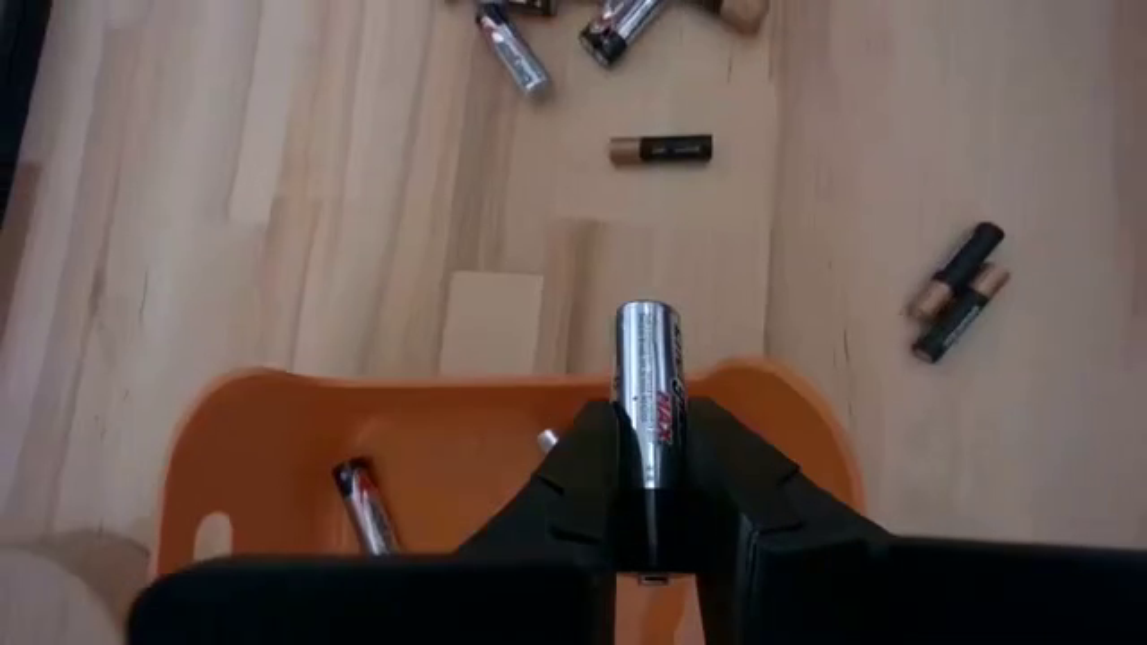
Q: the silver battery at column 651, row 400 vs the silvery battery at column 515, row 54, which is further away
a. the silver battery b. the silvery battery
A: b.
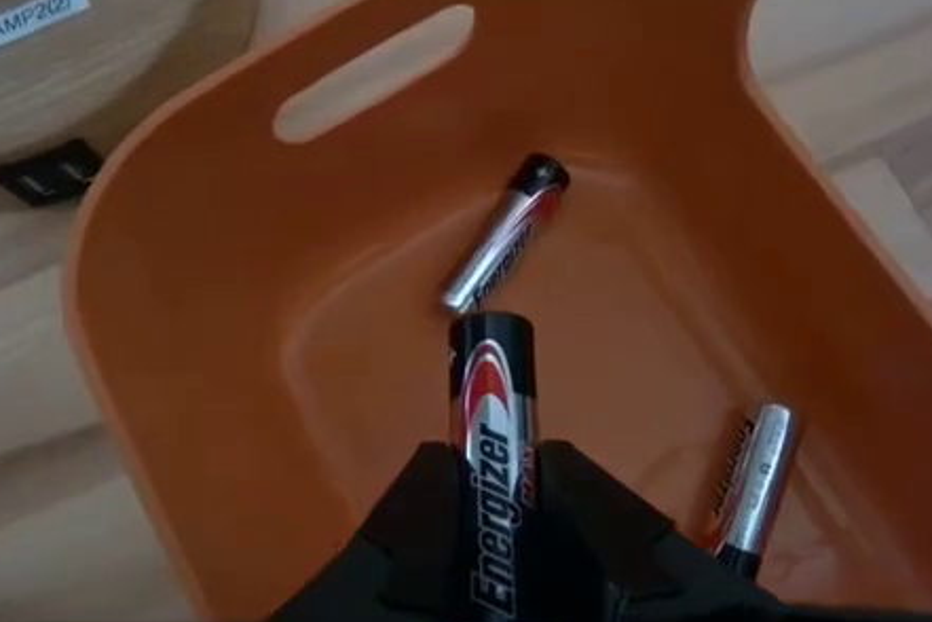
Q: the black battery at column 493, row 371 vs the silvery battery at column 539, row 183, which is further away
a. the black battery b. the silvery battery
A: b.
